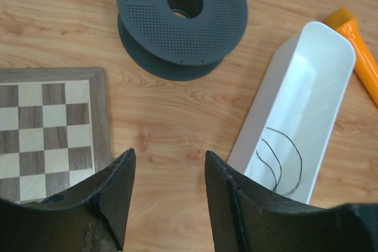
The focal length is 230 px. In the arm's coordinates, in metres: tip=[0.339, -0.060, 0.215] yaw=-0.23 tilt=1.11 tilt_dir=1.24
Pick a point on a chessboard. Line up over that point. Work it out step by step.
Chessboard: at (23, 127)
Going straight down, the gripper lands at: (142, 167)
Gap right in the picture ≈ -0.160 m
Gap up in the picture ≈ 0.049 m
Picture right, in the arm's axes = (cos(yaw), sin(yaw)) = (cos(-0.23), sin(-0.23)) = (0.974, -0.228)
Picture up, in the arm's axes = (-sin(yaw), cos(yaw)) = (0.228, 0.974)
Move = gap right * picture right + gap up * picture up = -0.160 * (0.974, -0.228) + 0.049 * (0.228, 0.974) = (-0.145, 0.084) m
Goal = tip + move = (0.339, -0.060) + (-0.145, 0.084) = (0.194, 0.024) m
Length of the move = sqrt((-0.145)^2 + 0.084^2) = 0.168 m
Lined up already (within 0.02 m)? 0.168 >= 0.02, so no
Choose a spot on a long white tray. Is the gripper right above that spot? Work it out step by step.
Long white tray: at (271, 105)
Going straight down, the gripper lands at: (142, 167)
Gap right in the picture ≈ 0.171 m
Gap up in the picture ≈ 0.086 m
Picture right, in the arm's axes = (cos(yaw), sin(yaw)) = (cos(-0.23), sin(-0.23)) = (0.974, -0.228)
Picture up, in the arm's axes = (-sin(yaw), cos(yaw)) = (0.228, 0.974)
Move = gap right * picture right + gap up * picture up = 0.171 * (0.974, -0.228) + 0.086 * (0.228, 0.974) = (0.186, 0.045) m
Goal = tip + move = (0.339, -0.060) + (0.186, 0.045) = (0.525, -0.015) m
Length of the move = sqrt(0.186^2 + 0.045^2) = 0.191 m
Lined up (within 0.02 m)? 0.191 >= 0.02, so no
